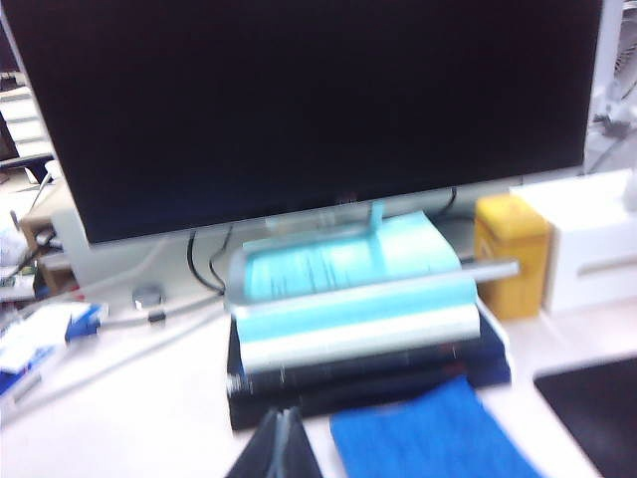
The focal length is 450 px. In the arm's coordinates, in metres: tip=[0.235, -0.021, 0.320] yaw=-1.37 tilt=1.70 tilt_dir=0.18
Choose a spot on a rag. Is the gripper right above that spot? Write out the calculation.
Rag: at (432, 436)
Where the gripper would land: below the picture
Offset right in the picture ≈ 0.067 m
Offset up in the picture ≈ 0.240 m
Picture right, in the arm's axes = (cos(yaw), sin(yaw)) = (cos(-1.37), sin(-1.37)) = (0.199, -0.980)
Picture up, in the arm's axes = (-sin(yaw), cos(yaw)) = (0.980, 0.199)
Move = offset right × picture right + offset up × picture up = 0.067 × (0.199, -0.980) + 0.240 × (0.980, 0.199) = (0.249, -0.018) m
New position = tip + move = (0.235, -0.021) + (0.249, -0.018) = (0.484, -0.039) m
Distance to move = √(0.249² + (-0.018)²) = 0.250 m
Lined up (within 0.02 m)? 0.250 ≥ 0.02, so no
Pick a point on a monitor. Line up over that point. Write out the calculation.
Monitor: at (299, 111)
Where the gripper would land: below the picture
Offset right in the picture ≈ -0.022 m
Offset up in the picture ≈ 0.377 m
Picture right, in the arm's axes = (cos(yaw), sin(yaw)) = (cos(-1.37), sin(-1.37)) = (0.199, -0.980)
Picture up, in the arm's axes = (-sin(yaw), cos(yaw)) = (0.980, 0.199)
Move = offset right × picture right + offset up × picture up = -0.022 × (0.199, -0.980) + 0.377 × (0.980, 0.199) = (0.365, 0.097) m
New position = tip + move = (0.235, -0.021) + (0.365, 0.097) = (0.600, 0.076) m
Distance to move = √(0.365² + 0.097²) = 0.378 m
Already lined up (within 0.02 m)? 0.378 ≥ 0.02, so no
